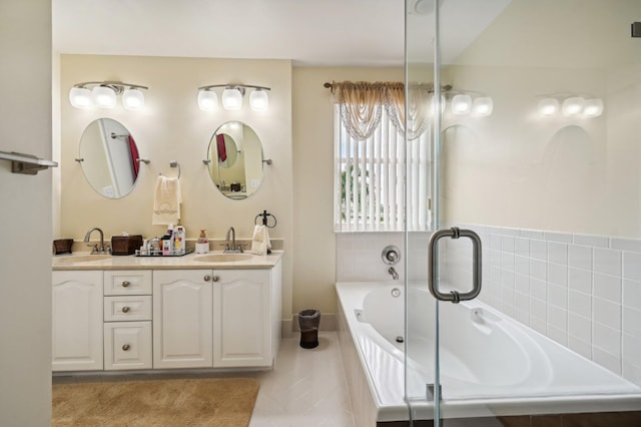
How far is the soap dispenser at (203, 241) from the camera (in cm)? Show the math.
Edge pixels: (202, 229), (202, 253)
True size: about 21.8 cm
Size in pixels = 253 - 229 = 24 px
Focal length: about 300 px
Distance = focal length * true size / size in pixels = 300 * 21.8 / 24 = 272.5 cm
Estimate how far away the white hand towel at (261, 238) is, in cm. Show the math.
Edge pixels: (263, 224), (260, 254)
True size: about 26.2 cm
Size in pixels = sqrt((263 - 260)^2 + (254 - 224)^2) = 30 px
Distance = focal length * true size / size in pixels = 300 * 26.2 / 30 = 262.0 cm
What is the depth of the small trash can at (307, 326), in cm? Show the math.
Edge pixels: (309, 309), (309, 349)
True size: about 34.7 cm
Size in pixels = 349 - 309 = 40 px
Distance = focal length * true size / size in pixels = 300 * 34.7 / 40 = 260.2 cm
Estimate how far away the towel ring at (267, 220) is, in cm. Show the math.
Edge pixels: (253, 220), (277, 220)
True size: about 21.5 cm
Size in pixels = 277 - 253 = 24 px
Distance = focal length * true size / size in pixels = 300 * 21.5 / 24 = 268.8 cm
